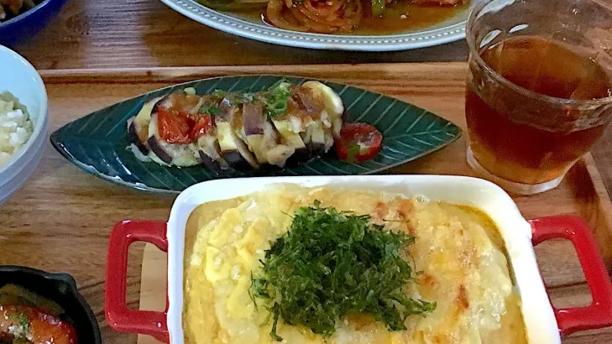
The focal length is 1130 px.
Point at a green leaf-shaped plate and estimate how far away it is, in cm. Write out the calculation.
Position in the image: (363, 106)
Endpoints: (57, 146), (457, 126)
Apparent span = √((457 - 57)² + (146 - 126)²) = 400 px
Physical span ≈ 20.9 cm
Distance = focal length · physical span / apparent span = 1130 · 20.9 / 400 = 59.0 cm
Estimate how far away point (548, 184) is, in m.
0.579
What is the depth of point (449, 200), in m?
0.526
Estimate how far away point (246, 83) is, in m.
0.616
